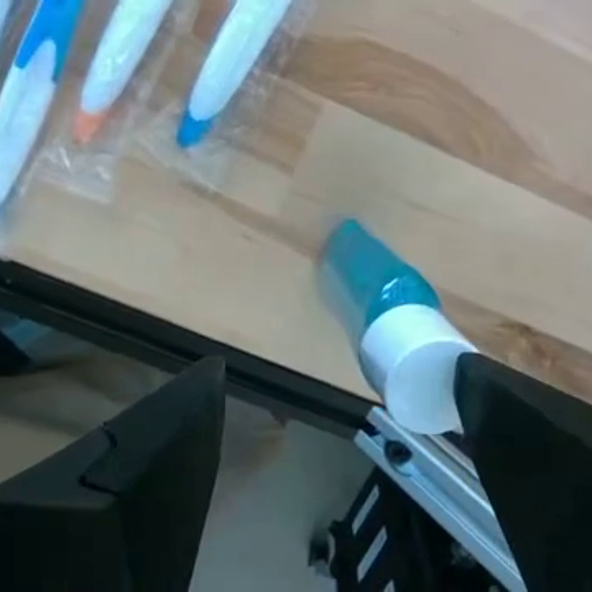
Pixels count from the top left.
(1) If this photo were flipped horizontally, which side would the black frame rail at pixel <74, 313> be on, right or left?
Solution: Right.
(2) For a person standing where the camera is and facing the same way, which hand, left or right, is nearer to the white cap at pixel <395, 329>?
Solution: Right.
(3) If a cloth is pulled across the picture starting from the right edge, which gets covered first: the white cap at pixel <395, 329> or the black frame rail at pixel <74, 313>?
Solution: The white cap.
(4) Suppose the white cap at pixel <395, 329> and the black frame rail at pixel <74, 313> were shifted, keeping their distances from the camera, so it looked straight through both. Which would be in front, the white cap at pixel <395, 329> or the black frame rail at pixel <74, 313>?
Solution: The white cap.
